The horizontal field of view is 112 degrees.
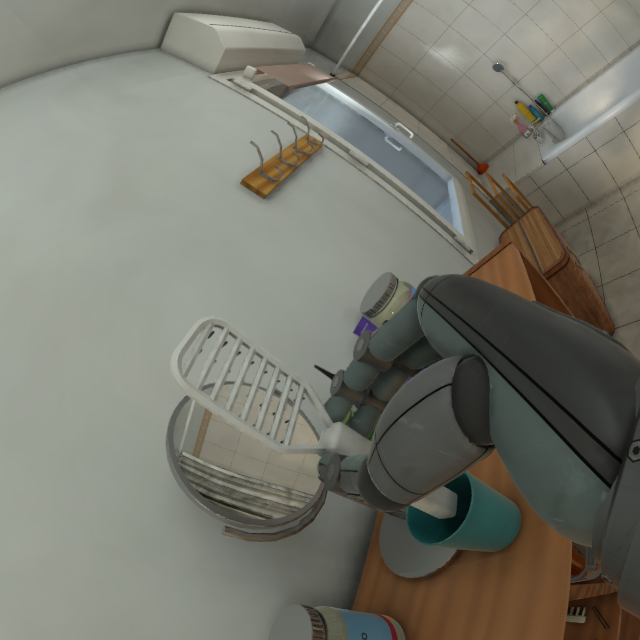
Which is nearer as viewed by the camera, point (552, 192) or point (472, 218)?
point (472, 218)

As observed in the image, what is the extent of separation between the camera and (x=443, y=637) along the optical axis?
19.9cm

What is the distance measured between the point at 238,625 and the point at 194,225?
2.064 ft

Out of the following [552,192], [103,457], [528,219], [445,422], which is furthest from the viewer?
[552,192]

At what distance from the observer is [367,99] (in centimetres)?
194.6

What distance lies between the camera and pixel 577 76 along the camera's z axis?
4.829 ft

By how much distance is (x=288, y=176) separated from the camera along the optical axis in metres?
0.795

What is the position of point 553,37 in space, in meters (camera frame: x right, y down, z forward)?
(1.737, -2.102, 1.334)

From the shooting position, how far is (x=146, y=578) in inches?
9.93

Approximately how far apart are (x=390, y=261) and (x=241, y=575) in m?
0.764

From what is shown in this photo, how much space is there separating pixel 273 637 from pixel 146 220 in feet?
2.071

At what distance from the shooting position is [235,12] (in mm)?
1099

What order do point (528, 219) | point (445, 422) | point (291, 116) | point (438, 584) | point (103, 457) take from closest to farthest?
point (445, 422) → point (438, 584) → point (103, 457) → point (291, 116) → point (528, 219)

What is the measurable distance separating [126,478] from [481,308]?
1.299 ft

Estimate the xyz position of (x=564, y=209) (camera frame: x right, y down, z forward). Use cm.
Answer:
(182.6, -82.5, 188.2)

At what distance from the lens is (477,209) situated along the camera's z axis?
178.3 centimetres

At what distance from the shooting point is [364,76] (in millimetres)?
2370

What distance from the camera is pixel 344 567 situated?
37.6 centimetres

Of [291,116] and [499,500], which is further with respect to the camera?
[291,116]

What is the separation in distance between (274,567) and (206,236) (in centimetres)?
53.9

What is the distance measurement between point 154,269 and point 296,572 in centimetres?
48.7

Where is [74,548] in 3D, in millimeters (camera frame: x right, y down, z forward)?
(-270, 252, 226)

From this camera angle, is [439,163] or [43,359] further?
[439,163]
